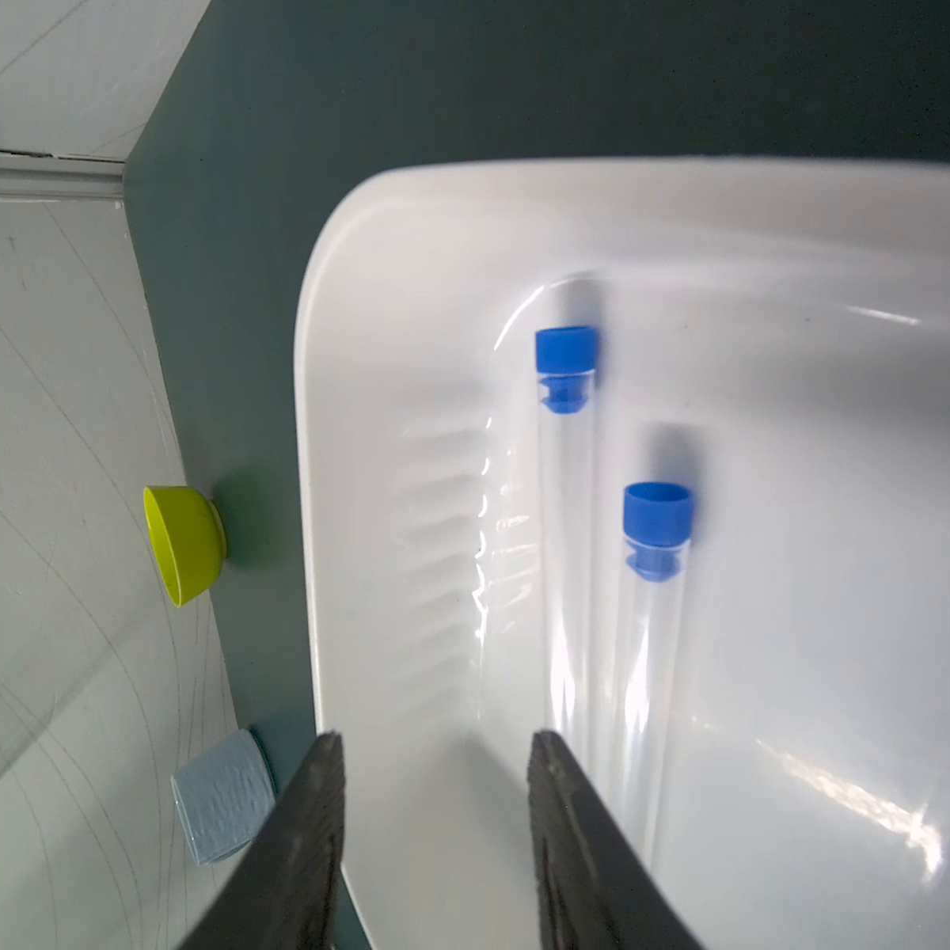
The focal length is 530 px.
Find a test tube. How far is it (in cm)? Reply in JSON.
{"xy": [659, 506], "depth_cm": 12.8}
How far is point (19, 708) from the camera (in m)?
0.567
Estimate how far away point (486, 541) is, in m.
0.192
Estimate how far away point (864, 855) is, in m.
0.118
